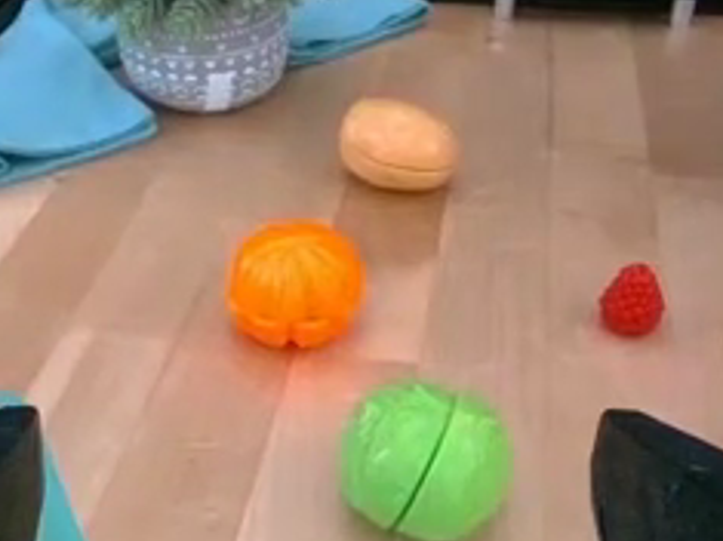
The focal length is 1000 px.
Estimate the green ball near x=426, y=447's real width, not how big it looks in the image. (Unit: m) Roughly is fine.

0.05

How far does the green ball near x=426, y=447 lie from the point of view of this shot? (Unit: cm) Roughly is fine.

29

